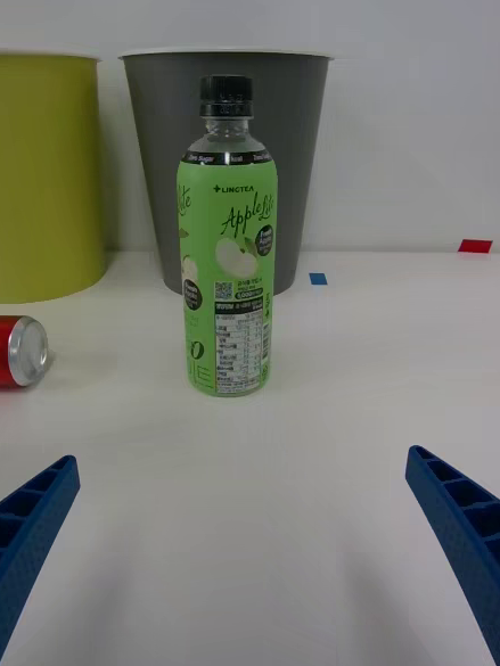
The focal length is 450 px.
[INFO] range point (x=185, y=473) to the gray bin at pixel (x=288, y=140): 306 mm
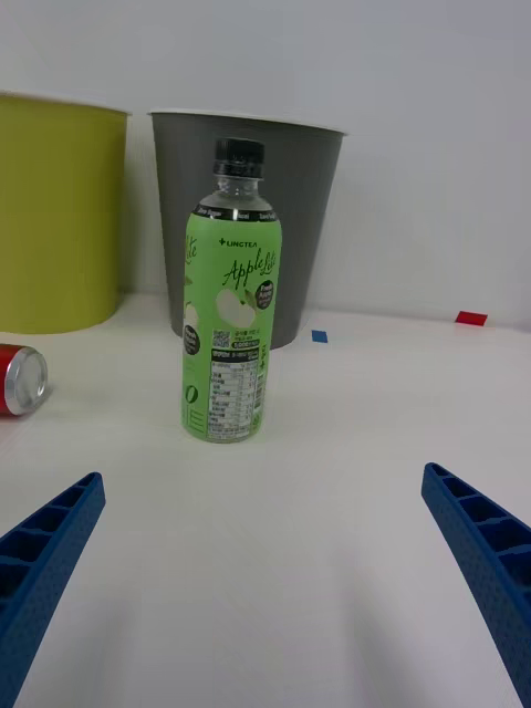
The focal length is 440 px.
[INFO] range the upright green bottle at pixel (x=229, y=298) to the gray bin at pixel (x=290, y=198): 183 mm
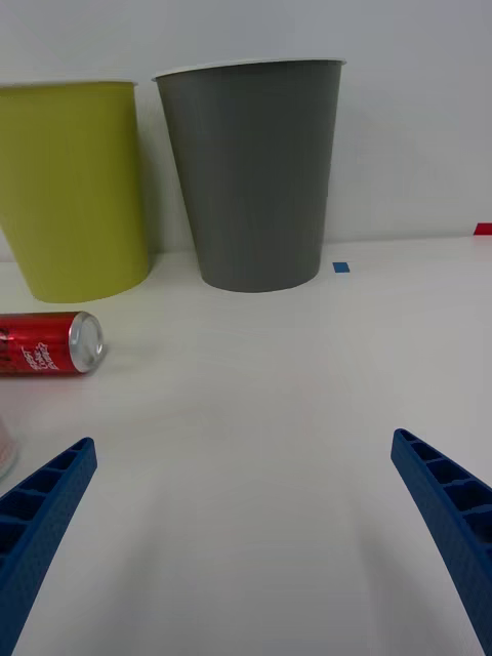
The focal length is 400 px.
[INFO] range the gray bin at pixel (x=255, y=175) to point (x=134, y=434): 274 mm
